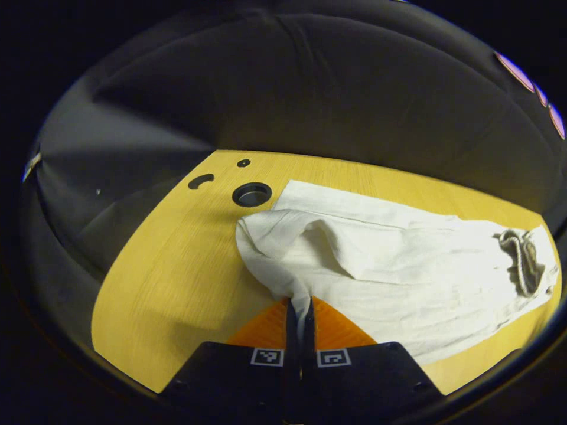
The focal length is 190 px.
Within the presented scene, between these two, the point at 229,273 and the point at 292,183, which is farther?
the point at 292,183

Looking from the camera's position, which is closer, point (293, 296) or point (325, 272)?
point (293, 296)

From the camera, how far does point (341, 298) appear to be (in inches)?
5.30

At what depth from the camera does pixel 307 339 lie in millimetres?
77

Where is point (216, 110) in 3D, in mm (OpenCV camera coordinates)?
(-102, -169, 228)

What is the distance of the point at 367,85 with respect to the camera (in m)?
0.156

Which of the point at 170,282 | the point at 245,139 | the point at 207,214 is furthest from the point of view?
the point at 245,139

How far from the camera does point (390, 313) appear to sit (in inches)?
4.69

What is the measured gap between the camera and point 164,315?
0.419ft

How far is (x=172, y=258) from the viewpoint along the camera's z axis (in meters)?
0.173

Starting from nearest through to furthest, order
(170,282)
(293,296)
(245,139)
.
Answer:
1. (293,296)
2. (170,282)
3. (245,139)

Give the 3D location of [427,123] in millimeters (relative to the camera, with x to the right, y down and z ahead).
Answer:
(191, -141, 173)

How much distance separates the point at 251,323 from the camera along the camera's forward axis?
9.5 centimetres

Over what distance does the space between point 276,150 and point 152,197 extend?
0.902 feet

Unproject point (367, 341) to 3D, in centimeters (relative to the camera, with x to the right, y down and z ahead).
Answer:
(4.1, 7.6, 6.8)

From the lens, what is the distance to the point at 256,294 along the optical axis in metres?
0.149

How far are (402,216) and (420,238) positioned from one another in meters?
0.040

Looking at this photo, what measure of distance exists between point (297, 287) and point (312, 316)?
0.036 metres

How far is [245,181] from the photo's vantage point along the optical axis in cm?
26.2

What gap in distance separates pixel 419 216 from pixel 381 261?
0.101m

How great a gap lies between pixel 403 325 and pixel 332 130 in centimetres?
27.6

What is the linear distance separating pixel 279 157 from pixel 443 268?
29.8cm
